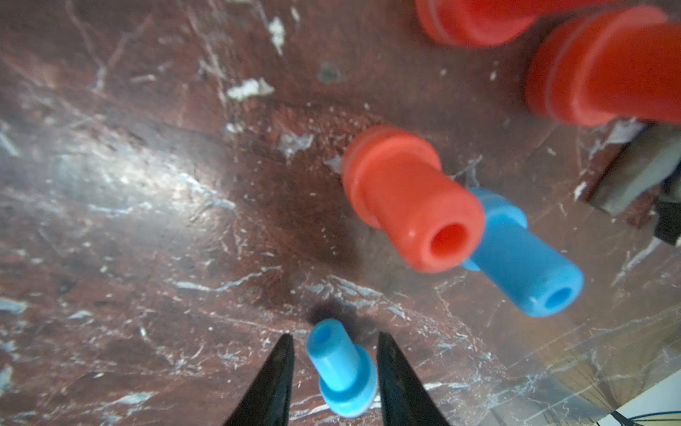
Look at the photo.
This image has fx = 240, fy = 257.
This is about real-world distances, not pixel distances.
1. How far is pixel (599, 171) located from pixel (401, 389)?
0.115 meters.
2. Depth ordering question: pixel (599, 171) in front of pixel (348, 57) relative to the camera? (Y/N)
N.
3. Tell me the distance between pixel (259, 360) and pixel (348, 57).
0.124 meters.
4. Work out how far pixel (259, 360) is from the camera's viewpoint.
0.115 meters.
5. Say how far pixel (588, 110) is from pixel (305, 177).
0.079 meters.
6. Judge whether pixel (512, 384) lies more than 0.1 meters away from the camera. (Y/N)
Y.
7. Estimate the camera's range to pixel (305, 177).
0.076 meters.
